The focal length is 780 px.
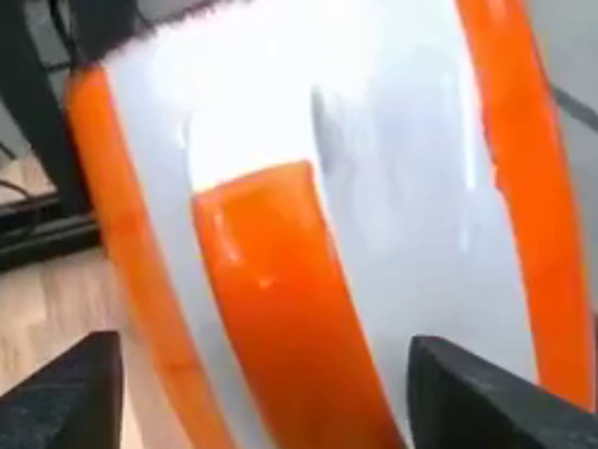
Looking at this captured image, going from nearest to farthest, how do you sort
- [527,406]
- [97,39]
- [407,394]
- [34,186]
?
[527,406]
[407,394]
[97,39]
[34,186]

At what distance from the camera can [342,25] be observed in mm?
111

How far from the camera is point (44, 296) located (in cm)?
61.9

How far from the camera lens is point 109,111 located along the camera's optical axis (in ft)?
0.394

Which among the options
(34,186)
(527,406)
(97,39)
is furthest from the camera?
(34,186)

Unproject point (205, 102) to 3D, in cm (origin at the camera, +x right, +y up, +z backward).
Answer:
(-1.4, 1.8, -11.2)

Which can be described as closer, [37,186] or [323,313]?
[323,313]

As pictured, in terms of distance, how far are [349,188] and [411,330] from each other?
0.022m

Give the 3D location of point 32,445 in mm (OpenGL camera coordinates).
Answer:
(-25, -20, -69)

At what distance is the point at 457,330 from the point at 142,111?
0.056 m

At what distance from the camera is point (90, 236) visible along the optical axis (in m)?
0.670

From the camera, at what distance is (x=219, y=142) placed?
11.0 centimetres

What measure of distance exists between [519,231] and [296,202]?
0.111 feet

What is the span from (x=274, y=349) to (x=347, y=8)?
4.9 centimetres

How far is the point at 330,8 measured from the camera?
0.111m

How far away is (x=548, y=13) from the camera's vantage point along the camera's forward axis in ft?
10.128

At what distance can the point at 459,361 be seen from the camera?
0.313 feet

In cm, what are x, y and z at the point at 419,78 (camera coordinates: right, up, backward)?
(1.6, 2.0, -11.2)

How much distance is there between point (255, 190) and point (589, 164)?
231.6cm

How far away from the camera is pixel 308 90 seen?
0.357 feet

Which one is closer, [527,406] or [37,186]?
[527,406]
